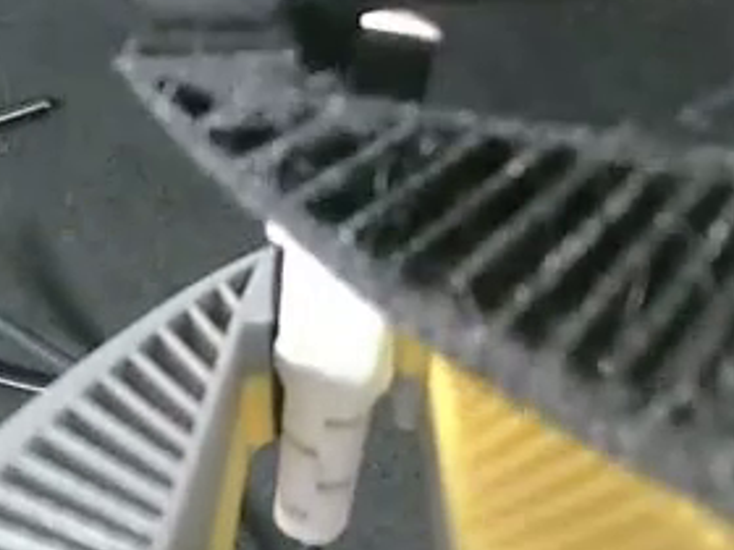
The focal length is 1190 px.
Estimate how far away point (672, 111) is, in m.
0.262
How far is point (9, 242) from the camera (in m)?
0.305
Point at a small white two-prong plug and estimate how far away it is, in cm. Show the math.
Pixel: (313, 436)
Edges: (280, 385), (388, 384)
Span in pixels = √((388 - 280)² + (385 - 384)²) = 108 px
True span ≈ 1.1 cm
Distance = focal length · true span / span in pixels = 1190 · 1.1 / 108 = 12.1 cm
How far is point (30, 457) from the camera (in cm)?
9.4
